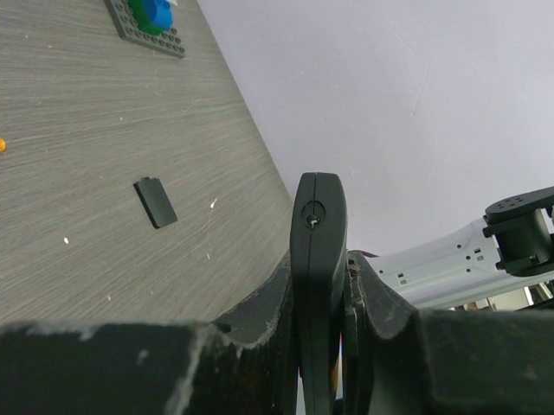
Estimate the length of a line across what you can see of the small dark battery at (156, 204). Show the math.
Actual size: about 5.8 cm
Edges: (144, 178), (166, 224)
Apparent size = sqrt((166 - 144)^2 + (224 - 178)^2) = 51 px
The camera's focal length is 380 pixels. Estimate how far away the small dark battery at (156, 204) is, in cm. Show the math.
Depth = focal length * actual size / apparent size = 380 * 5.8 / 51 = 43.2 cm
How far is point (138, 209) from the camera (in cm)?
40.5
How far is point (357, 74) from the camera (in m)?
0.764
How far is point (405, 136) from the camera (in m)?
0.788
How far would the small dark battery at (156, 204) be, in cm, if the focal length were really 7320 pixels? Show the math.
Depth = focal length * actual size / apparent size = 7320 * 5.8 / 51 = 832.5 cm
